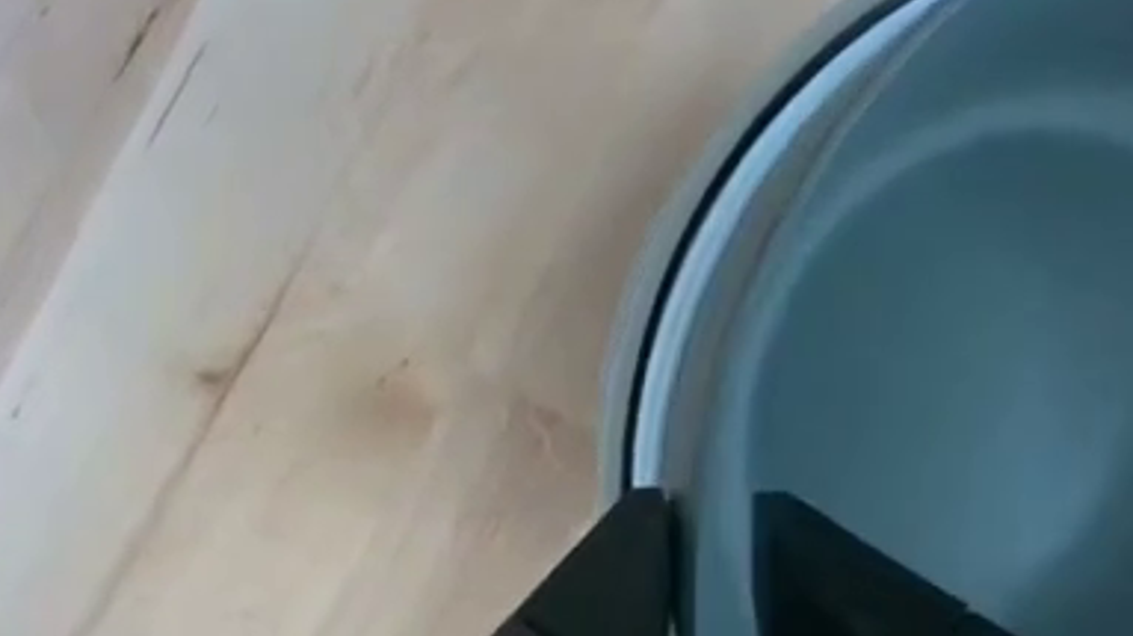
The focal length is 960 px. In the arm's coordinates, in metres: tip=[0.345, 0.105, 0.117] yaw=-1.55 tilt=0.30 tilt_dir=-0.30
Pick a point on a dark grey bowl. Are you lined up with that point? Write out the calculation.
Dark grey bowl: at (1090, 341)
Spot straight below the gripper: (732, 528)
Gap right in the image ≈ 0.071 m
Gap up in the image ≈ 0.019 m
Image right, in the arm's axes = (cos(yaw), sin(yaw)) = (cos(-1.55), sin(-1.55)) = (0.021, -1.000)
Image up, in the arm's axes = (-sin(yaw), cos(yaw)) = (1.000, 0.021)
Move = gap right · image right + gap up · image up = 0.071 · (0.021, -1.000) + 0.019 · (1.000, 0.021) = (0.020, -0.071) m
New position = tip + move = (0.345, 0.105) + (0.020, -0.071) = (0.365, 0.034) m
Distance to move = √(0.020² + (-0.071)²) = 0.074 m
Lined up (within 0.02 m)? 0.074 ≥ 0.02, so no
